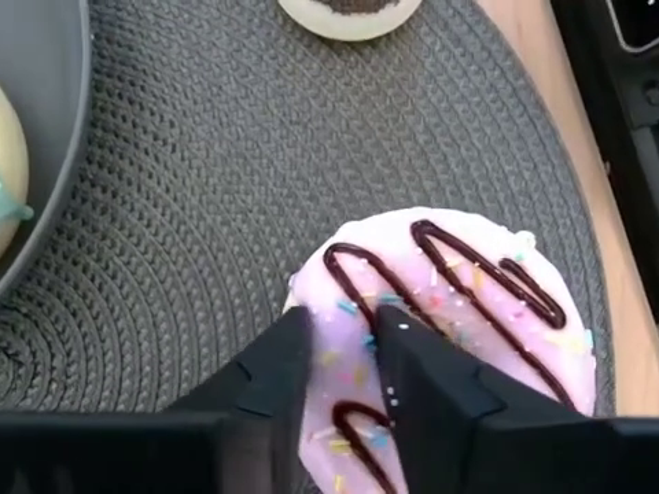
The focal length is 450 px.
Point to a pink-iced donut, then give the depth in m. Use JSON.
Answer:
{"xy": [479, 316], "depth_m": 0.105}

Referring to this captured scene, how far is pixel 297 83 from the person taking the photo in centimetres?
13.8

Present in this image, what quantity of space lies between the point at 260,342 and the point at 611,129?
0.134m

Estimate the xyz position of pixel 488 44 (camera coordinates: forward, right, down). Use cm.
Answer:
(14.7, 5.1, -6.6)

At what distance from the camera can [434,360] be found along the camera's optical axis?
76 millimetres

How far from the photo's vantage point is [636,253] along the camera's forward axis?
0.148 metres

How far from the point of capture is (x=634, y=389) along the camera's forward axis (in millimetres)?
142

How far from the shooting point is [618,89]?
0.471 feet

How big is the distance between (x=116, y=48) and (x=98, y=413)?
0.130 meters

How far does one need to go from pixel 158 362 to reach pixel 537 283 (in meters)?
0.102

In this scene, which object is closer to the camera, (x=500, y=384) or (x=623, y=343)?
(x=500, y=384)

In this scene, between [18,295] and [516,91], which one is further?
[516,91]

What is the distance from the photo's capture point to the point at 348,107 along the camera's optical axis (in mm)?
139

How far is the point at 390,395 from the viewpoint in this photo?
0.305ft

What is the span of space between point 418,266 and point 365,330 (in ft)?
0.062

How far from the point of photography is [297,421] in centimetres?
7.7

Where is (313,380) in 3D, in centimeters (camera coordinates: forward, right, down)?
(9.8, -0.4, 3.0)

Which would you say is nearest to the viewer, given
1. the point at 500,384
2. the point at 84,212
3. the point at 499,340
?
the point at 500,384
